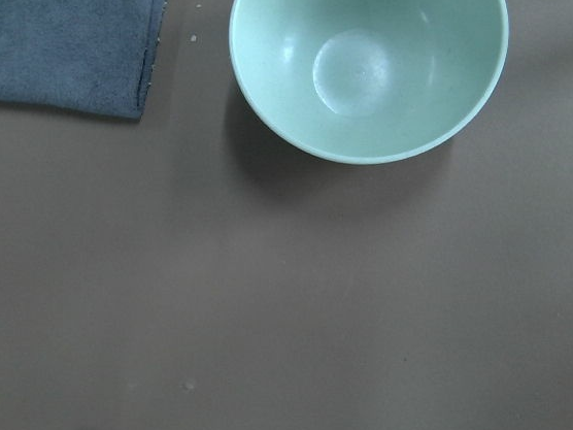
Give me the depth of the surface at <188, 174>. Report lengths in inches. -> Maybe 11.5 inches.
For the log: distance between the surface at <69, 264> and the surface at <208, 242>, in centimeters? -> That's roughly 8.8 centimeters.
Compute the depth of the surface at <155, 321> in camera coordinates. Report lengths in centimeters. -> The camera is 28.4 centimeters from the surface at <155, 321>.
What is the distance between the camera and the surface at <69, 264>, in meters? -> 0.292 meters.
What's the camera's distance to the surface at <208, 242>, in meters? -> It's about 0.286 meters away.
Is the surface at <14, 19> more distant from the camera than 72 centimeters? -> no
